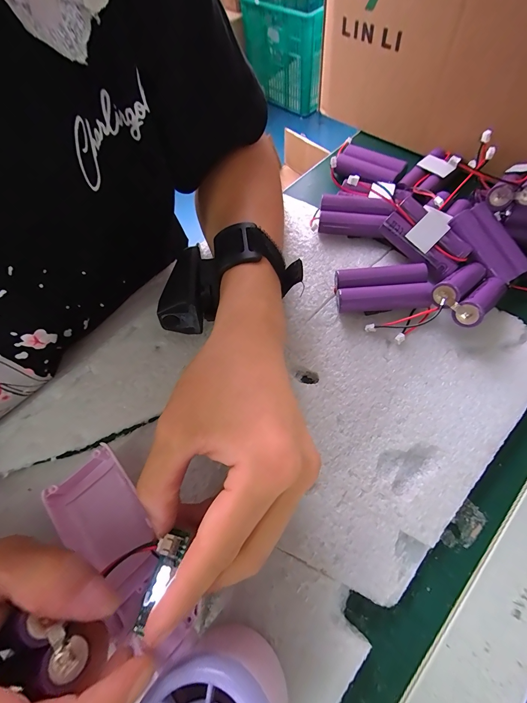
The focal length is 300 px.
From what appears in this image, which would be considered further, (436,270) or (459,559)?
(436,270)

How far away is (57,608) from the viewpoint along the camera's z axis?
4.63 inches

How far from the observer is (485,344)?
214 millimetres

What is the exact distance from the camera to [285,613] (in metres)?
0.16

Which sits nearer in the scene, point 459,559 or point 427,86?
point 459,559

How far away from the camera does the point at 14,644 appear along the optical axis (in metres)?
0.12

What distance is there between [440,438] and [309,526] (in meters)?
0.10

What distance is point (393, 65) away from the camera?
0.28 meters

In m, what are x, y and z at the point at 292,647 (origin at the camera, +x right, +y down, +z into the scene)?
(0.015, 0.149, 0.153)

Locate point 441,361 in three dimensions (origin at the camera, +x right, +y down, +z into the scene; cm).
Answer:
(12.4, 0.7, 20.9)

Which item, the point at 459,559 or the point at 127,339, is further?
the point at 127,339

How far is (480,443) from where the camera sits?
0.19m

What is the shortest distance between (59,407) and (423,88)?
408 mm

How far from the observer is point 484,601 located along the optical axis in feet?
0.53

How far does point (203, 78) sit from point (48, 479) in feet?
0.89

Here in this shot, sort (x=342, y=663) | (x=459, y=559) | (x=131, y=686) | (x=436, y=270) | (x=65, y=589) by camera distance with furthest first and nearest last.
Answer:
1. (x=436, y=270)
2. (x=459, y=559)
3. (x=342, y=663)
4. (x=65, y=589)
5. (x=131, y=686)

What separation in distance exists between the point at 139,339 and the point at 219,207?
0.12 meters

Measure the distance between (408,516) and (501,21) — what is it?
36.4cm

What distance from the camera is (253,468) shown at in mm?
118

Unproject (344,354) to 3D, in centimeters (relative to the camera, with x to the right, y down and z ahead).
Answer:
(6.0, 0.2, 22.1)

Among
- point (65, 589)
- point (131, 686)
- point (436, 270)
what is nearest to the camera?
point (131, 686)

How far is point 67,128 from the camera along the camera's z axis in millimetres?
166

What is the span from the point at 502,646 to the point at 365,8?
0.47 meters
